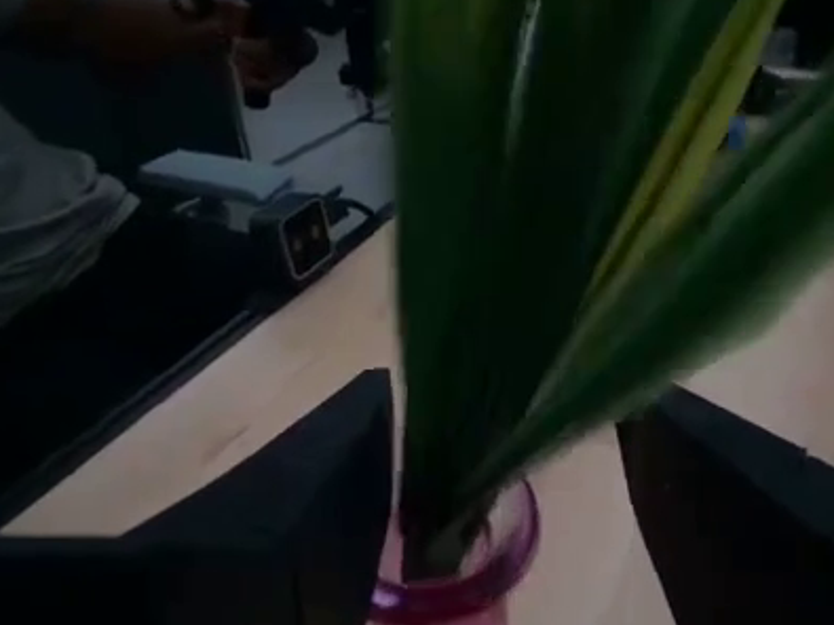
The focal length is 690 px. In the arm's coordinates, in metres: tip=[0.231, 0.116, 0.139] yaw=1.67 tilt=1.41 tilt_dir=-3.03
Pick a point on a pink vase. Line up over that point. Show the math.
Pink vase: at (438, 617)
Going straight down, the gripper lands at: (515, 395)
Error right in the picture ~ -0.013 m
Error up in the picture ~ -0.024 m
Picture right, in the arm's axes = (cos(yaw), sin(yaw)) = (cos(1.67), sin(1.67)) = (-0.099, 0.995)
Picture up, in the arm's axes = (-sin(yaw), cos(yaw)) = (-0.995, -0.099)
Move = error right * picture right + error up * picture up = -0.013 * (-0.099, 0.995) + (-0.024) * (-0.995, -0.099) = (0.025, -0.011) m
New position = tip + move = (0.231, 0.116) + (0.025, -0.011) = (0.256, 0.105) m
Length of the move = sqrt(0.025**2 + (-0.011)**2) = 0.027 m
Lined up before moving (within 0.02 m)? 0.027 >= 0.02, so no
